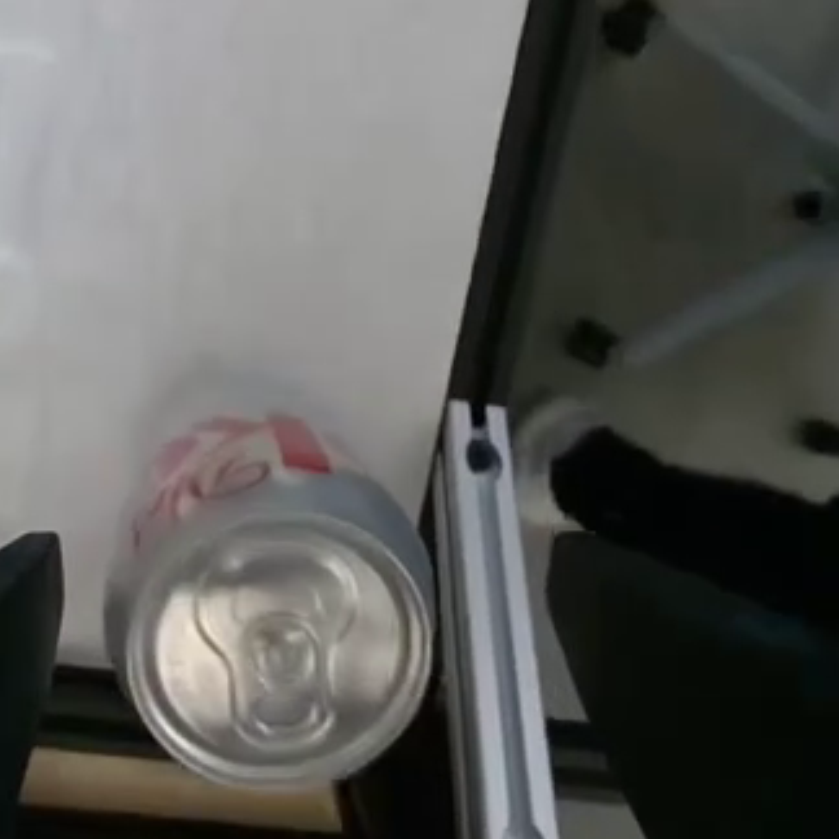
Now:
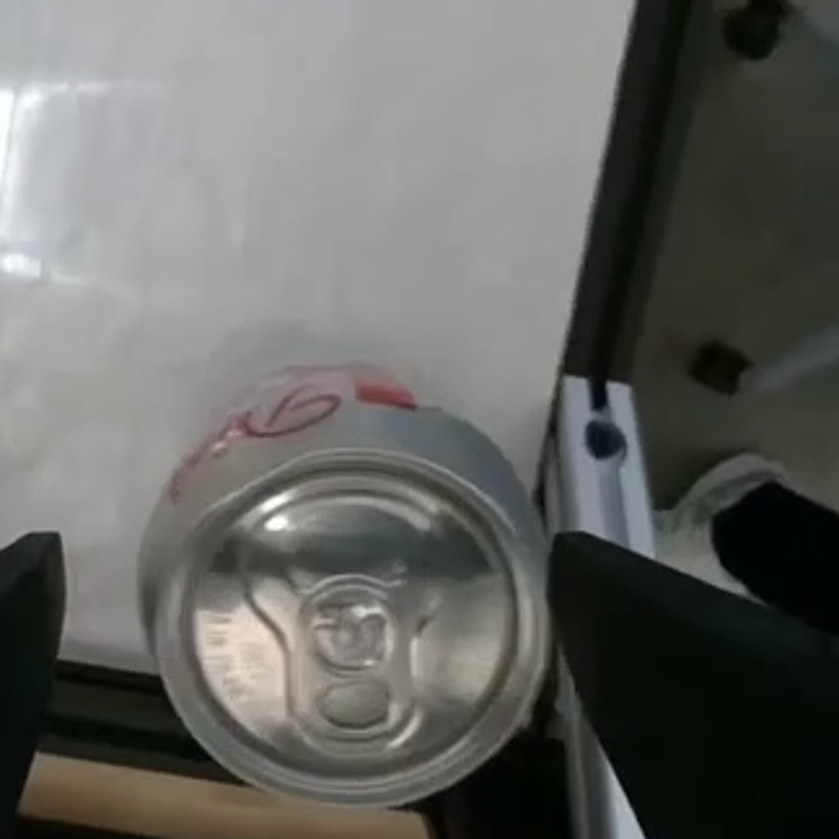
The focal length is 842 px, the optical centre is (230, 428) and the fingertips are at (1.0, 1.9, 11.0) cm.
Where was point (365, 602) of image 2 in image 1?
[292, 630]
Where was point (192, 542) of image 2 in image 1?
[155, 585]
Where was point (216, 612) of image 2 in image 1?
[173, 639]
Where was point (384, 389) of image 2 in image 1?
[304, 453]
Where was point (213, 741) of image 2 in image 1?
[170, 741]
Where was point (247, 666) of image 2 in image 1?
[198, 681]
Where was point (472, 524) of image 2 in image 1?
[376, 569]
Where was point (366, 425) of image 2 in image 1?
[292, 490]
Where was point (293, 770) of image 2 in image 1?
[232, 761]
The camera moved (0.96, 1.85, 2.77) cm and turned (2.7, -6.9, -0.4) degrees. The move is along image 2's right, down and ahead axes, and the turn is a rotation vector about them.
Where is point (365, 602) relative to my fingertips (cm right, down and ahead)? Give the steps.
Same point in image 1: (292, 630)
Lens distortion: small
Without the rotation = (292, 630) rotated by (-2.7, 6.9, 0.4) degrees = (395, 677)
Disparity in y = 677 - 602 = 75 px
Pixels from centre = 677 - 428 = 249 px
Depth = (focal length * move down - pixels from centre * move ahead) / disparity = (842 * 1.85 - 249 * 2.77) / 75 = (1557.7 - 689.73) / 75 = 867.97 / 75 = 11.6 cm
Right of the camera = (x - centre x) * depth / focal length = (365 - 230) * 11.6 / 842 = 1.9 cm
Down from the camera = (y - centre y) * depth / focal length = (602 - 428) * 11.6 / 842 = 2.4 cm
From the fingertips = (right, down, depth) - fingertips = (1.9, 2.4, 11.6) - (1.0, 1.9, 11.0) = (0.9, 0.5, 0.6) cm
Between the fingers? yes
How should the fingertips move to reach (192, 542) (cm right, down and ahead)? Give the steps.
Same point in image 1: (155, 585)
Lens distortion: small
Without the rotation = (155, 585) rotated by (-2.7, 6.9, 0.4) degrees = (255, 626)
Disparity in y = 626 - 542 = 84 px
Pixels from centre = 626 - 428 = 198 px
Depth = (focal length * move down - pixels from centre * move ahead) / disparity = (842 * 1.85 - 198 * 2.77) / 84 = (1557.7 - 548.46) / 84 = 1009.24 / 84 = 12.0 cm
Right of the camera = (x - centre x) * depth / focal length = (192 - 230) * 12.0 / 842 = -0.5 cm
Down from the camera = (y - centre y) * depth / focal length = (542 - 428) * 12.0 / 842 = 1.6 cm
From the fingertips = (right, down, depth) - fingertips = (-0.5, 1.6, 12.0) - (1.0, 1.9, 11.0) = (-1.5, -0.3, 1.0) cm
Between the fingers? maybe
